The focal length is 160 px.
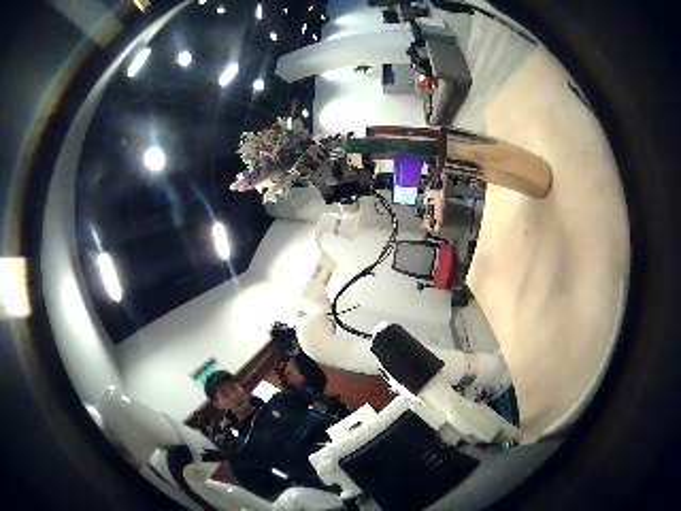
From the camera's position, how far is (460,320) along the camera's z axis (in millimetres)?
1657

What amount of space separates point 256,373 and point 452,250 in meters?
2.309

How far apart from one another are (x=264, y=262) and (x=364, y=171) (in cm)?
272.6

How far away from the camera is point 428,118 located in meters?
2.542

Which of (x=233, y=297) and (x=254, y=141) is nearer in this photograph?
(x=254, y=141)

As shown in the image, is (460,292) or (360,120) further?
(360,120)

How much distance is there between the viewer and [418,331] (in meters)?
1.862

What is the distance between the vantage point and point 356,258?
8.439ft

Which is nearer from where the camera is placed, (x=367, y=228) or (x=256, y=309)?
(x=256, y=309)

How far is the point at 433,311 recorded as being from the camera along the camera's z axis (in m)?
1.995

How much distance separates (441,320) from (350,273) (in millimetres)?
1507

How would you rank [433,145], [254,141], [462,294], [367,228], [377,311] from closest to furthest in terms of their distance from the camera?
[433,145]
[254,141]
[462,294]
[377,311]
[367,228]

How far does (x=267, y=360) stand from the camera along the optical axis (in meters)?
1.395

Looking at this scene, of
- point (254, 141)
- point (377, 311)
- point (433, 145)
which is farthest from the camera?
point (377, 311)

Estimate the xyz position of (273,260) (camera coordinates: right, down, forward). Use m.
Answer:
(-1.114, 0.159, 2.722)

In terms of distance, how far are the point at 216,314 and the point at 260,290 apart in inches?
29.41

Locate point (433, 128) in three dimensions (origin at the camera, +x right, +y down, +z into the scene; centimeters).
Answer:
(227.1, -290.1, 281.4)

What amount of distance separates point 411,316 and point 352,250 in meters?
1.376

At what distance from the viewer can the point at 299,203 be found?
9.687 ft

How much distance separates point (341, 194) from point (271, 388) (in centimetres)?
175.8

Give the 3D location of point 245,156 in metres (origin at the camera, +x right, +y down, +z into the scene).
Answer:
(-0.243, -0.255, 0.354)

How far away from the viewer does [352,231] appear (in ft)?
1.897

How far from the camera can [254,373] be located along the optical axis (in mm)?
1210
